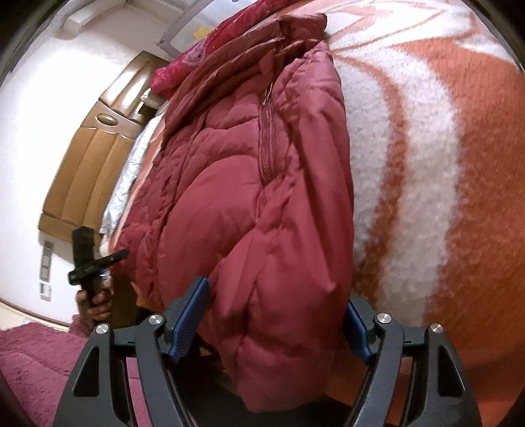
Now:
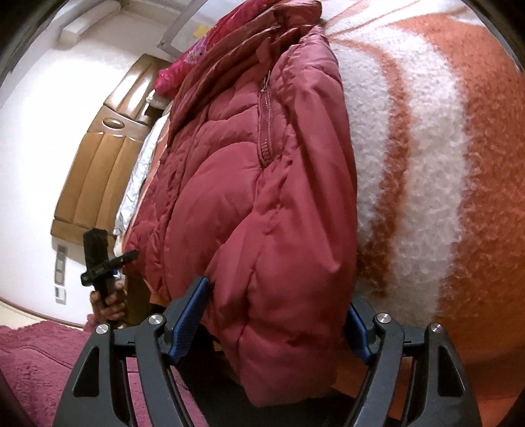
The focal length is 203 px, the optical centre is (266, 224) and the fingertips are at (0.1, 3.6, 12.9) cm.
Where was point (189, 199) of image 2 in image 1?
[187, 210]
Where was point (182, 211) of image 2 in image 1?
[179, 220]
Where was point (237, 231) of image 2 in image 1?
[238, 247]
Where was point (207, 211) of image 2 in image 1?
[206, 223]
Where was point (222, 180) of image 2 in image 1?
[222, 194]
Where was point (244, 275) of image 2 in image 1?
[245, 291]
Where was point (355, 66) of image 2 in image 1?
[357, 88]
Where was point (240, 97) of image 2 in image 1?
[240, 107]
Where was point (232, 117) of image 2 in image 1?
[232, 128]
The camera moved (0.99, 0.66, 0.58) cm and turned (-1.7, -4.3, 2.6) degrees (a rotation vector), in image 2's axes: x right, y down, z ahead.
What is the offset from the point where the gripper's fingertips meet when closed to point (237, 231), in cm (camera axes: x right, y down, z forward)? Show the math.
In image 1: (238, 247)
Lens distortion: small
With the camera's turn undone = (238, 247) rotated by (1.7, 4.3, -2.6) degrees = (254, 242)
Parallax in x = 254 - 237 = 17 px
Pixels from centre = 254 - 266 = -12 px
Depth = (focal length * move right - pixels from centre * move ahead) / parallax = (203 * 0.99 - (-12) * 0.58) / 17 = (200.97 - (-6.96)) / 17 = 207.93 / 17 = 12.2 cm
Right of the camera = (x - centre x) * depth / focal length = (237 - 266) * 12.2 / 203 = -1.7 cm
Down from the camera = (y - centre y) * depth / focal length = (231 - 224) * 12.2 / 203 = 0.4 cm
Offset = (right, down, depth) - fingertips = (-1.7, 0.4, 12.2) - (0.1, 3.6, 12.9) = (-1.8, -3.2, -0.7) cm
Between the fingers? no
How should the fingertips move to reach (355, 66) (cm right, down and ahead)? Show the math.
In image 1: (357, 88)
Lens distortion: too large to triangulate
Estimated depth ~ 13.5 cm
Right of the camera ~ 8.5 cm
Down from the camera ~ -15.1 cm
Offset = (right, down, depth) - fingertips = (8.5, -15.1, 13.5) - (0.1, 3.6, 12.9) = (8.4, -18.7, 0.6) cm
Between the fingers? no
